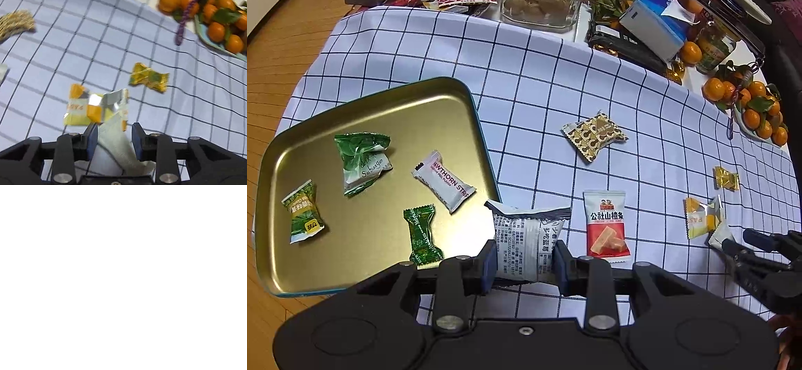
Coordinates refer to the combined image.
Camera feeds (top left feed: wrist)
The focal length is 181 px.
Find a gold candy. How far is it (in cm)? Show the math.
Position in the image: (147, 77)
Opposite edges: (131, 73), (168, 82)
Apparent size = √((168 - 131)² + (82 - 73)²) = 38 px
True size ≈ 5.3 cm
Distance = focal length × true size / apparent size = 181 × 5.3 / 38 = 25.2 cm
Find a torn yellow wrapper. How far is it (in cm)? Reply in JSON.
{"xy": [83, 110], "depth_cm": 21.2}
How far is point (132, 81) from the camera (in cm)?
24.0
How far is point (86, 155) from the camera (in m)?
0.091
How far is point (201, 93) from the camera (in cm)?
26.5
